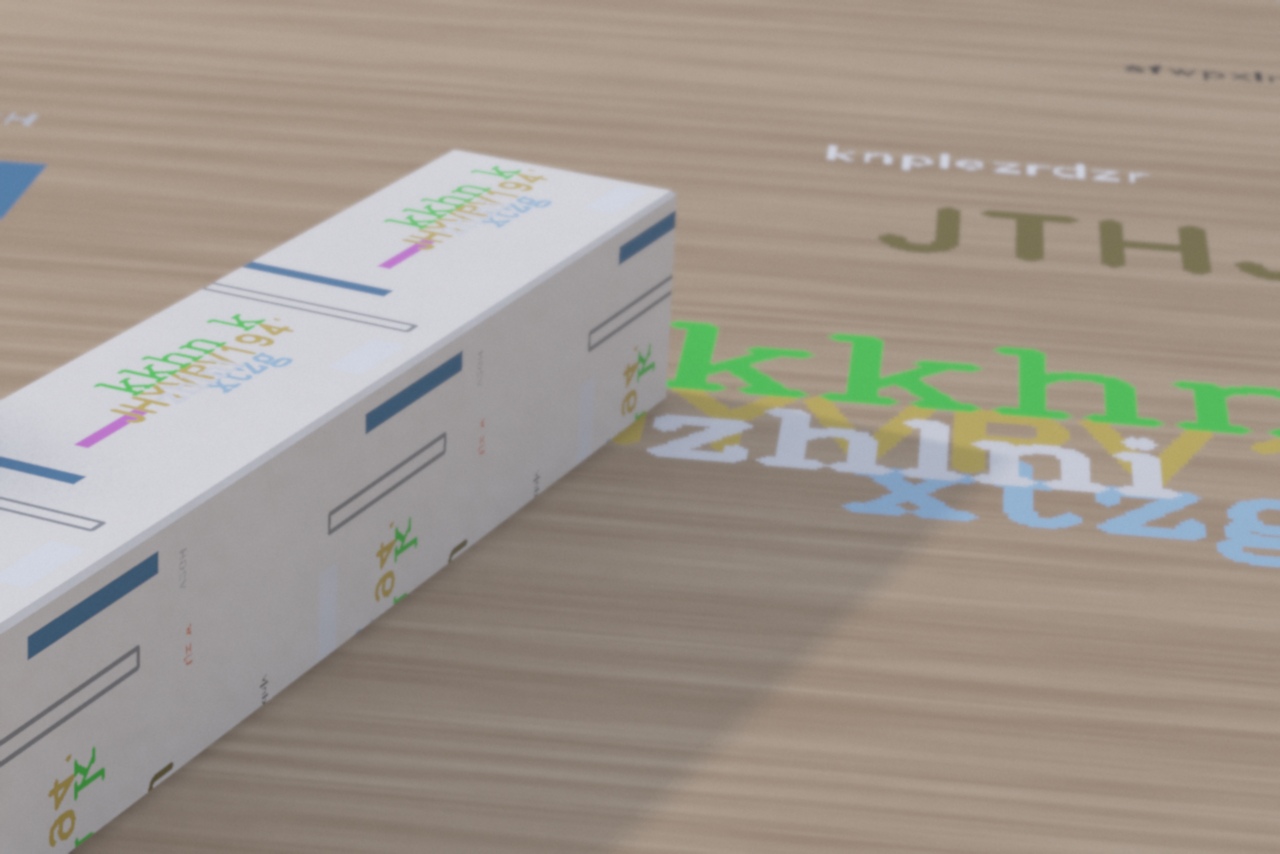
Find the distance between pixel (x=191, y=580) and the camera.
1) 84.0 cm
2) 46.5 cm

2) 46.5 cm

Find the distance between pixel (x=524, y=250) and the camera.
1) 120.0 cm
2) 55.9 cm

2) 55.9 cm

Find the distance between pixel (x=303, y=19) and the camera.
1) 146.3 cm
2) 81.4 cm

2) 81.4 cm

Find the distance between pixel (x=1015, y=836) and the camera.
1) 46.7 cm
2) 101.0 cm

1) 46.7 cm

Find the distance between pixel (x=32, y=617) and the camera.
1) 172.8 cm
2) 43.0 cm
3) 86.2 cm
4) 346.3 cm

2) 43.0 cm

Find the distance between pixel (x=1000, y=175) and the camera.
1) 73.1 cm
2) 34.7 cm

1) 73.1 cm

